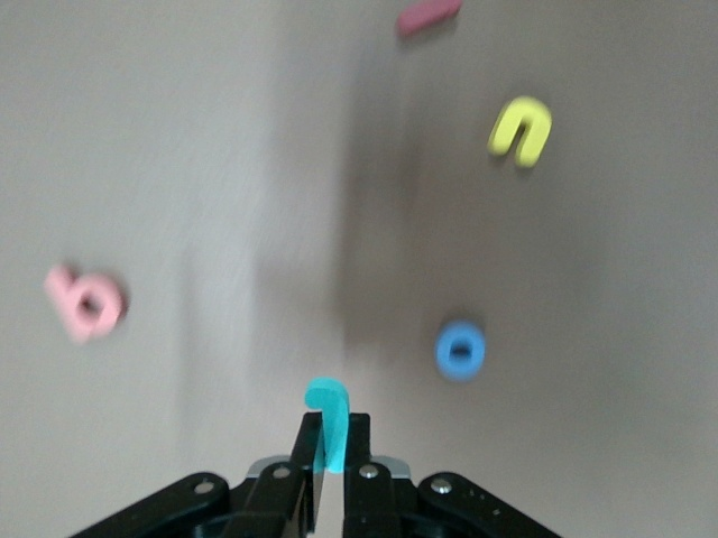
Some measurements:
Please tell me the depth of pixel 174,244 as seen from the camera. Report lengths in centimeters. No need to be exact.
20 centimeters.
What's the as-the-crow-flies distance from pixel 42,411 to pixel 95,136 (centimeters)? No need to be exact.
14 centimeters.
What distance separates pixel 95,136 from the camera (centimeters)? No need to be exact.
19 centimeters.
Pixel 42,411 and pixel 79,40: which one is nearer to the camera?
Pixel 79,40.
